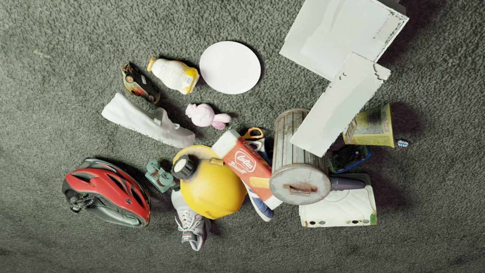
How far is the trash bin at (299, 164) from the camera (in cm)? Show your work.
Edge pixels: (300, 108), (299, 205)
Actual size ≈ 22.1 cm
Apparent size = √((300 − 299)² + (205 − 108)²) = 97 px
Focal length ≈ 350 px
Distance = focal length × actual size / apparent size = 350 × 22.1 / 97 = 79.7 cm
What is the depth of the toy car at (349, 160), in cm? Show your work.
Edge pixels: (329, 167), (369, 146)
Actual size ≈ 11.6 cm
Apparent size = √((369 − 329)² + (167 − 146)²) = 45 px
Distance = focal length × actual size / apparent size = 350 × 11.6 / 45 = 90.2 cm
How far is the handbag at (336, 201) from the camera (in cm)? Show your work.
Edge pixels: (298, 206), (375, 206)
Actual size ≈ 21.2 cm
Apparent size = 375 − 298 = 77 px
Distance = focal length × actual size / apparent size = 350 × 21.2 / 77 = 96.4 cm
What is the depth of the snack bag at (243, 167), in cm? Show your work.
Edge pixels: (220, 137), (282, 202)
Actual size ≈ 22.3 cm
Apparent size = √((282 − 220)² + (202 − 137)²) = 90 px
Distance = focal length × actual size / apparent size = 350 × 22.3 / 90 = 86.7 cm
